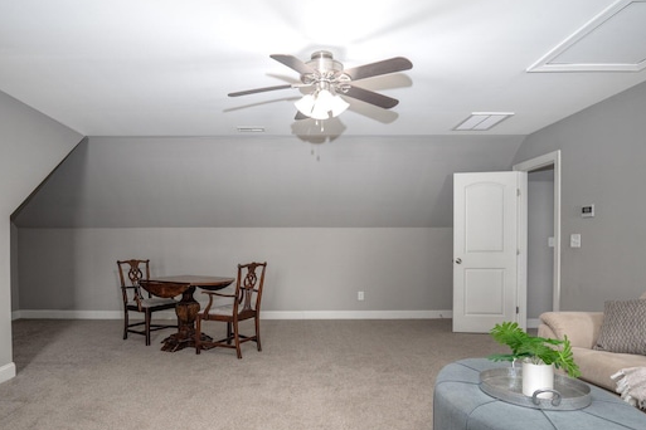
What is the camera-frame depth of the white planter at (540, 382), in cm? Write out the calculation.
Edge pixels: (539, 363), (539, 398)
Physical span across the line of sight ≈ 15.4 cm
Span in the image = 398 - 363 = 35 px
Focal length ≈ 420 px
Distance = focal length · physical span / span in the image = 420 · 15.4 / 35 = 184.8 cm
